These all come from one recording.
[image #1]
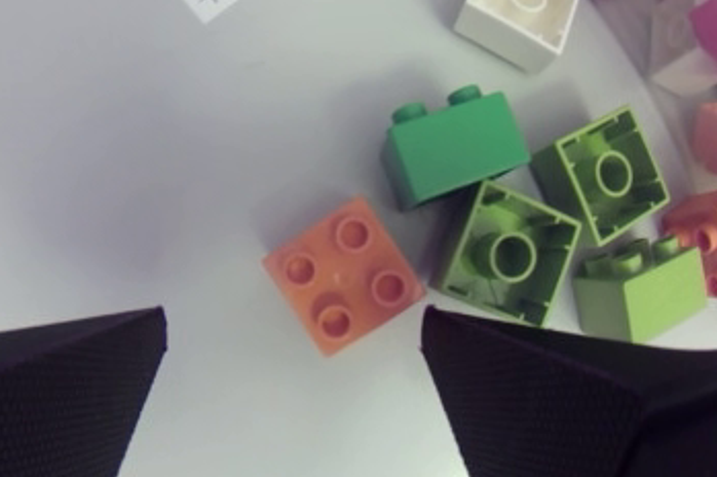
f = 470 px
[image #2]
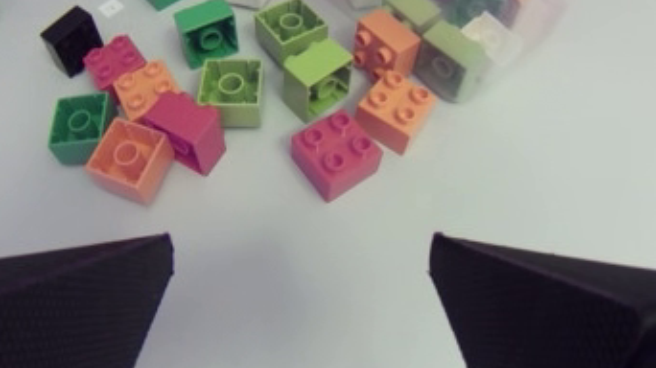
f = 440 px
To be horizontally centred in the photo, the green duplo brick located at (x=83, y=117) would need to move right.
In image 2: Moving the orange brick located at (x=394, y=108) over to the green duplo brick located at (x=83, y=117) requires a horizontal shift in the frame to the left.
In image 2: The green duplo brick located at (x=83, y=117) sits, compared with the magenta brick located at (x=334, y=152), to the left in the photo.
